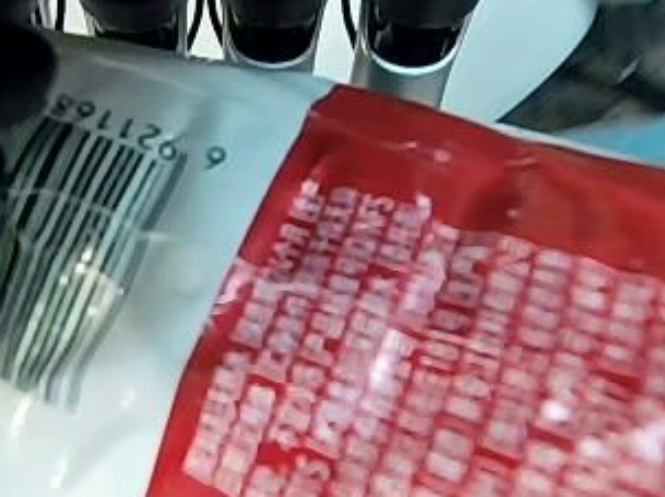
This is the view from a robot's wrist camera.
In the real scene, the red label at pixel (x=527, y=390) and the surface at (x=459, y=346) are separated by 0.8 cm, point to point.
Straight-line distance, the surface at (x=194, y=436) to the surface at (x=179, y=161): 3.0 cm.
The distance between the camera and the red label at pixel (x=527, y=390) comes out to 7.3 cm.
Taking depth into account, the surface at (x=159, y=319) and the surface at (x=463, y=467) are 3.4 cm apart.
